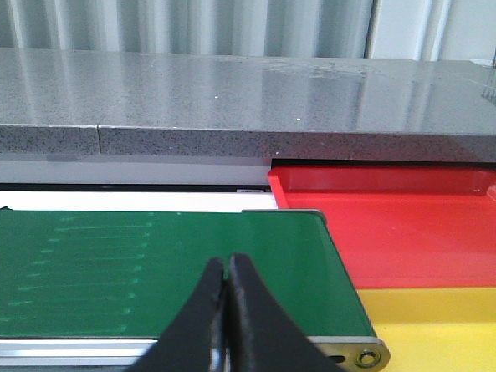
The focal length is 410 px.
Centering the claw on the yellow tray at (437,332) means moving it 0.170 meters to the right and 0.170 meters down.
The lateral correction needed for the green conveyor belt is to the left.
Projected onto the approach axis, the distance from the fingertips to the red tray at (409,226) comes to 0.340 meters.
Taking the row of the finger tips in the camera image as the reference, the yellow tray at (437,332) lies below it.
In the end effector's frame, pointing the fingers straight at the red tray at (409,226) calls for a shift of 0.211 meters to the right and 0.157 meters down.
